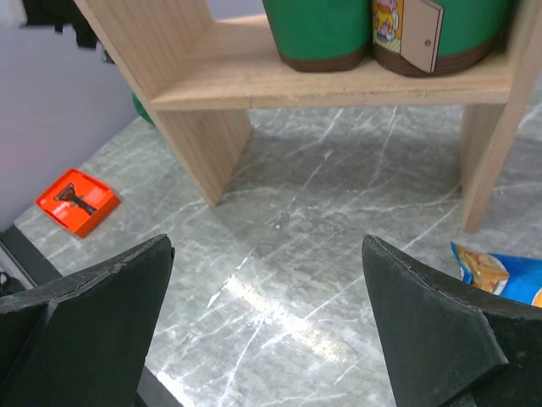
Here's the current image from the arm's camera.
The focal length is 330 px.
Can you tell how much farther the camera is from the spot at (130,159) than from the spot at (377,42)? Roughly is fine.
Answer:
398mm
How far from the camera would you say the spot at (185,259) is? Roughly is fine.
Answer:
513mm
does the spot at (496,49) sit closer to the lens than the spot at (120,270) does
(yes/no)
Answer:
No
The spot at (146,340) is it farther from camera than the spot at (402,359)? (yes/no)
Answer:
Yes
